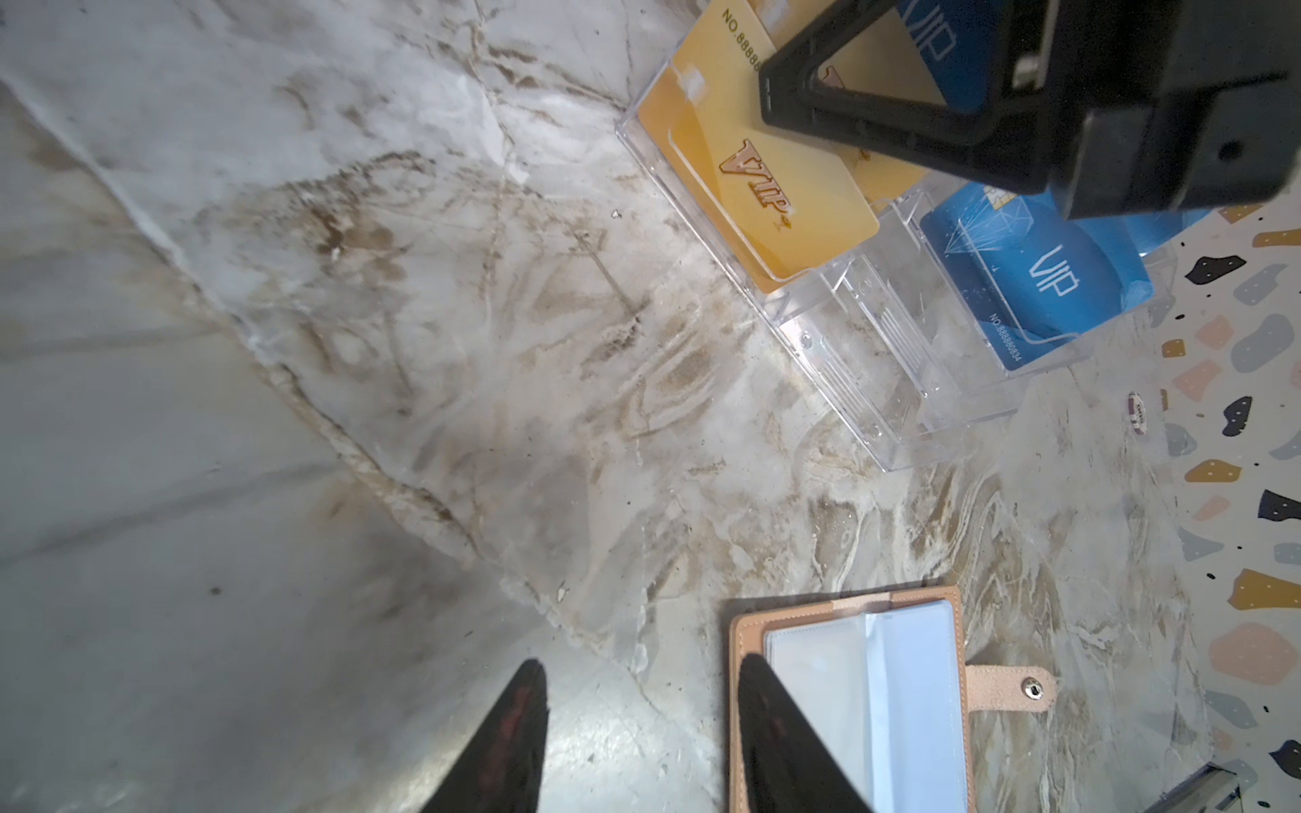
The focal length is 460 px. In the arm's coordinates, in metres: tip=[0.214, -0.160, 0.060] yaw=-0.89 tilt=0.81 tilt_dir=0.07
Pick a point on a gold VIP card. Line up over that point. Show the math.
Gold VIP card: at (770, 181)
Spot straight below the gripper: (547, 635)
Error right in the picture ≈ 0.071 m
Error up in the picture ≈ 0.148 m
Picture right, in the arm's axes = (cos(yaw), sin(yaw)) = (cos(-0.89), sin(-0.89)) = (0.629, -0.777)
Picture up, in the arm's axes = (-sin(yaw), cos(yaw)) = (0.777, 0.629)
Move = error right × picture right + error up × picture up = 0.071 × (0.629, -0.777) + 0.148 × (0.777, 0.629) = (0.160, 0.038) m
New position = tip + move = (0.214, -0.160) + (0.160, 0.038) = (0.374, -0.122) m
Length of the move = √(0.160² + 0.038²) = 0.164 m
Lined up before moving (within 0.02 m)? 0.164 ≥ 0.02, so no
